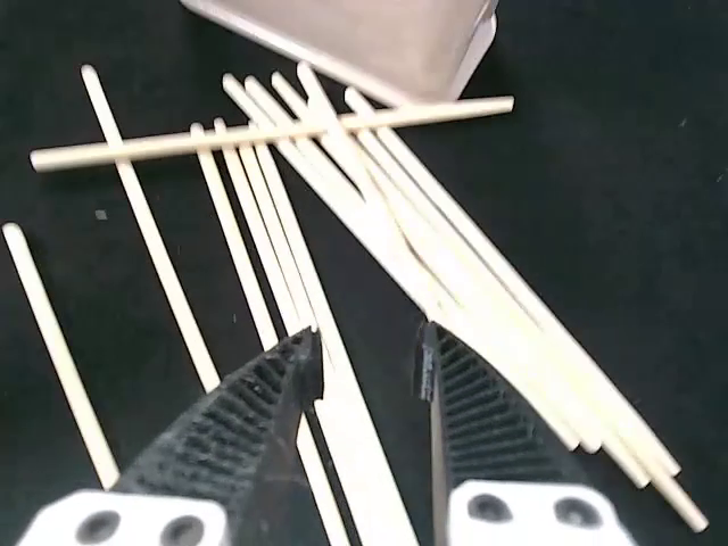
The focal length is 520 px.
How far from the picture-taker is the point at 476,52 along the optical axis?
8.41 inches

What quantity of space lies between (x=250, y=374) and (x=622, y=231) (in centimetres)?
16.8

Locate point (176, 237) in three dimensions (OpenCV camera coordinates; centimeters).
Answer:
(-7.1, -1.1, 20.3)

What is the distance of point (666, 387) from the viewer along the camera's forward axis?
0.634ft

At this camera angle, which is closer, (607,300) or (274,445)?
(274,445)

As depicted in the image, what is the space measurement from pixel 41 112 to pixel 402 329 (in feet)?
0.570

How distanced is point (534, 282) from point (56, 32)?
22.9 cm

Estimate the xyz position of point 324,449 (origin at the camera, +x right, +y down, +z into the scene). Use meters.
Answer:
(-0.012, 0.065, 0.183)

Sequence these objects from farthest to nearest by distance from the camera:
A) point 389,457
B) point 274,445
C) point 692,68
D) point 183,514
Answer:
point 692,68 > point 389,457 > point 274,445 > point 183,514

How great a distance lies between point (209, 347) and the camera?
0.192m

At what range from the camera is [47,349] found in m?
0.190

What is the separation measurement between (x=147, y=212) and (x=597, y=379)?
7.20 inches

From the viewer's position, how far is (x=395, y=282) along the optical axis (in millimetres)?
201

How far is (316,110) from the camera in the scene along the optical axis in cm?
21.8

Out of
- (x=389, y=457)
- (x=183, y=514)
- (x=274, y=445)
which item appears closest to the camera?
(x=183, y=514)

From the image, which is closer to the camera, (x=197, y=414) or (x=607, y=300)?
(x=197, y=414)

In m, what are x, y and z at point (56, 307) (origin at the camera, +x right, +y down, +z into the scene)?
(-0.113, 0.015, 0.194)

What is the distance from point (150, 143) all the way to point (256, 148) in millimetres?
42

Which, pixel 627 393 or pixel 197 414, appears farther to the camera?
pixel 627 393

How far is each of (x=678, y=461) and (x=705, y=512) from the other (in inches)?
0.75

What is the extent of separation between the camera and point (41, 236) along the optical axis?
0.660 ft

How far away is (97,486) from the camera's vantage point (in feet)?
0.585

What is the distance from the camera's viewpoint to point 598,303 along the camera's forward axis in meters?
0.201
